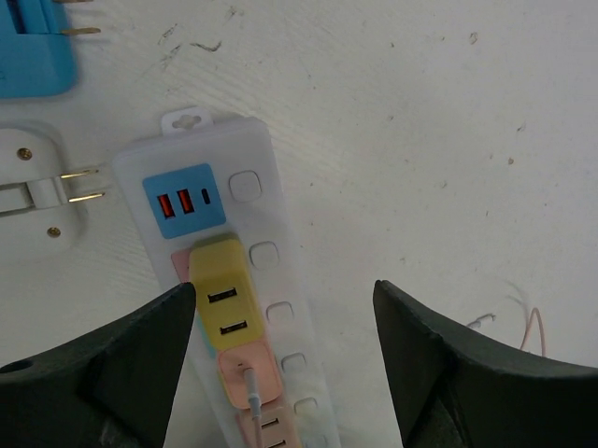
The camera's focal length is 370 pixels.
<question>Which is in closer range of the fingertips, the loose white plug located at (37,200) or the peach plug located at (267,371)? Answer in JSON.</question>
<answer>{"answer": "peach plug"}</answer>
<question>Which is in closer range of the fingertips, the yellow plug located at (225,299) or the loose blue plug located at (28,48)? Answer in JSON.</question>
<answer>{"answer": "yellow plug"}</answer>
